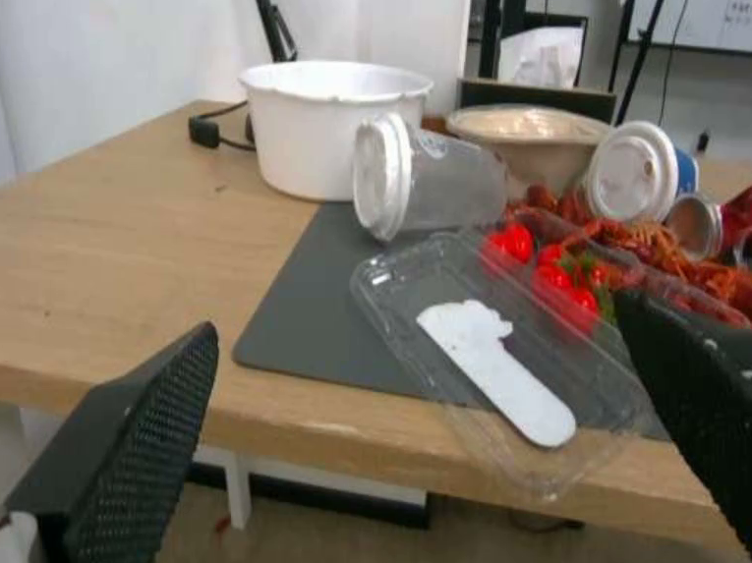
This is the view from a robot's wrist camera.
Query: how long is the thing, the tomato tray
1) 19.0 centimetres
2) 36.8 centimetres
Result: 1) 19.0 centimetres
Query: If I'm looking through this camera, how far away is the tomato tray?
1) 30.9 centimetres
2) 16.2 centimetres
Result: 1) 30.9 centimetres
